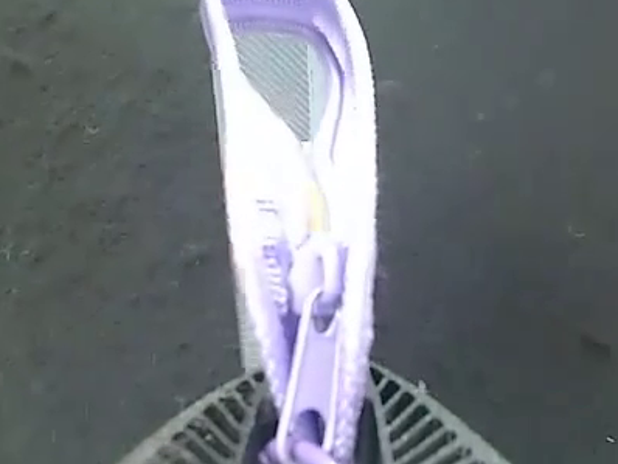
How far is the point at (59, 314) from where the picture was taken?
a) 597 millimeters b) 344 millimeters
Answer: b
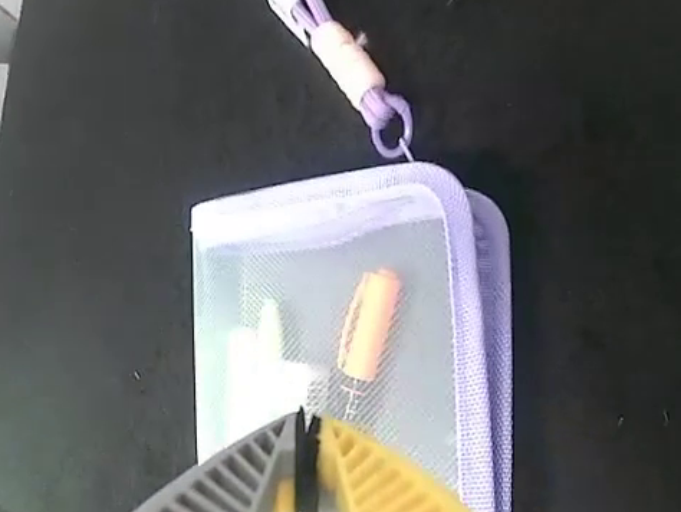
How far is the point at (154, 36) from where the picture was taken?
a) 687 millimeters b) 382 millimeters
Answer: b
